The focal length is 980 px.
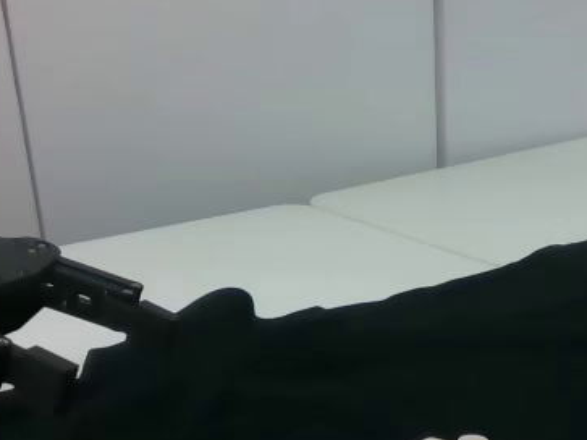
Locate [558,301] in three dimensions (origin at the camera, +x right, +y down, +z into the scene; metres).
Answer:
(0.166, 0.051, 0.602)

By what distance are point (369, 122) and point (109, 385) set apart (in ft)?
1.78

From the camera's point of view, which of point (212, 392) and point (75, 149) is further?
point (75, 149)

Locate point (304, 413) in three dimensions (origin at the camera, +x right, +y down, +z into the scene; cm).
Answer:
(0.5, 9.4, 47.4)

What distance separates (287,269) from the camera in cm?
71.2

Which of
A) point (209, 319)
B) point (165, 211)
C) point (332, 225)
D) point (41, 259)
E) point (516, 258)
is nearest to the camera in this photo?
point (41, 259)

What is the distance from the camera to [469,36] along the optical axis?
3.343 ft

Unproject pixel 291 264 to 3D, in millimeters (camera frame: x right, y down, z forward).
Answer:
(-1, 33, 724)

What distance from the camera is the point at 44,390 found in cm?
39.3

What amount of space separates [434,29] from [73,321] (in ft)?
1.73

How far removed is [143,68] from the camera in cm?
89.5

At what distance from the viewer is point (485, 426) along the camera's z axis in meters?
0.45

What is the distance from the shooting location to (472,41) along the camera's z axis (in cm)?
102.2

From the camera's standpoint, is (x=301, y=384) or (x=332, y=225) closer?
(x=301, y=384)

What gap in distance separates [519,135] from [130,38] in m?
0.44

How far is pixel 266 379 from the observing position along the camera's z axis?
1.681 feet

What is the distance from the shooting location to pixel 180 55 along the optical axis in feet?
2.97

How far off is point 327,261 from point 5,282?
328 mm

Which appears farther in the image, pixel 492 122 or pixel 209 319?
pixel 492 122

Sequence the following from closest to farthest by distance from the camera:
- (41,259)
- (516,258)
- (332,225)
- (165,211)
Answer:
(41,259) → (516,258) → (332,225) → (165,211)

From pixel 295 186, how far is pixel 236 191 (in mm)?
61

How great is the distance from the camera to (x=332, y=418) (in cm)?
46.7

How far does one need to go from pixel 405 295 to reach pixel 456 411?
169mm
